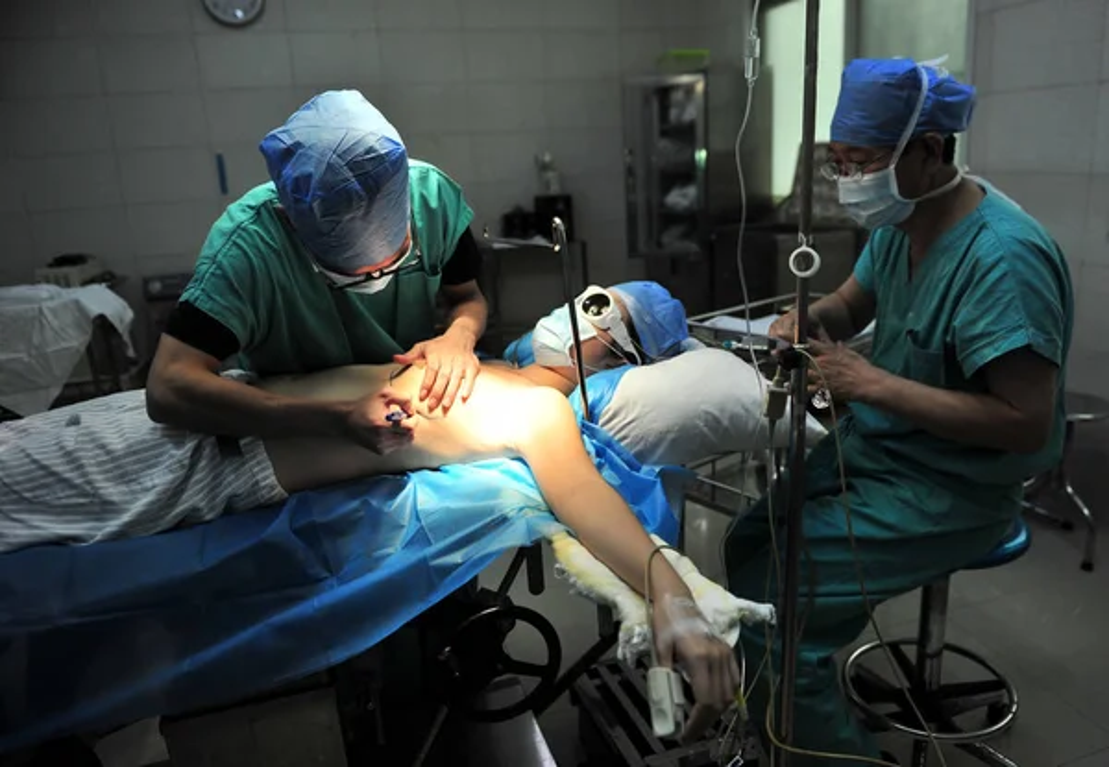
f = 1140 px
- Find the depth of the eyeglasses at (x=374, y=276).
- about 1.72 m
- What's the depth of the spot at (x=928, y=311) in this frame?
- about 1.73 m
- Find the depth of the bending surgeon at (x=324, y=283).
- about 1.79 m
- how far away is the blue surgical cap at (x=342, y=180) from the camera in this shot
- about 1.62 m
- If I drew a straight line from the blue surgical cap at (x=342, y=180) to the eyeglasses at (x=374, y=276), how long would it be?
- about 0.17 m
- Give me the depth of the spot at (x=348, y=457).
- about 1.75 m
